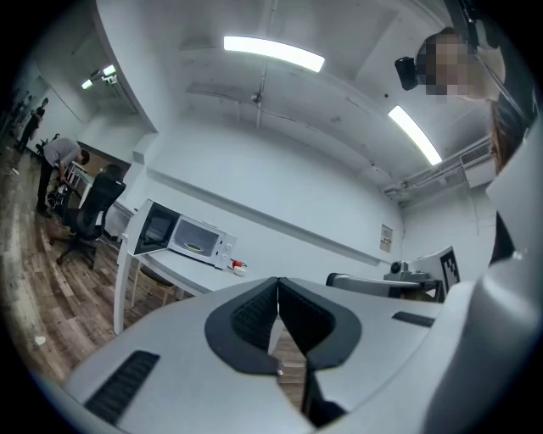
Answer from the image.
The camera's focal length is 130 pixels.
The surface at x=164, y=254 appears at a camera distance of 57 centimetres.
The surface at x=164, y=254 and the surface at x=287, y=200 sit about 168 centimetres from each other.
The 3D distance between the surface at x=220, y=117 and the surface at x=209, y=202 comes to 178 centimetres.
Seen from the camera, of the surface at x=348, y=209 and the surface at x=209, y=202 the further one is the surface at x=348, y=209.
